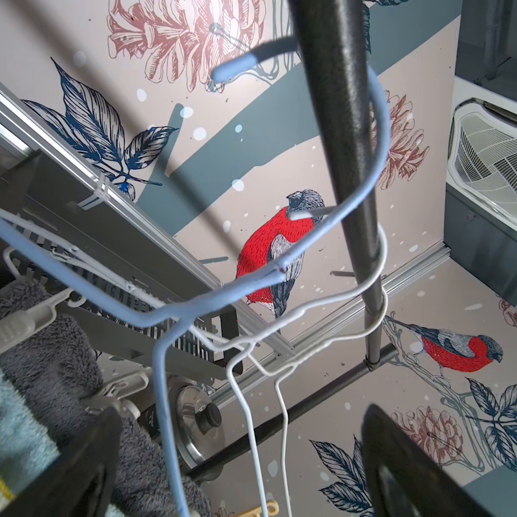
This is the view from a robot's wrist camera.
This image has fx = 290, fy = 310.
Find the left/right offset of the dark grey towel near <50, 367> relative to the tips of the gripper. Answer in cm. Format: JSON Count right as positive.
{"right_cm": -13.3}
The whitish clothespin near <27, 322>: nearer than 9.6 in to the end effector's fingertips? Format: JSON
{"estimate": true}
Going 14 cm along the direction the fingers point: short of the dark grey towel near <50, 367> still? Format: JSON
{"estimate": false}
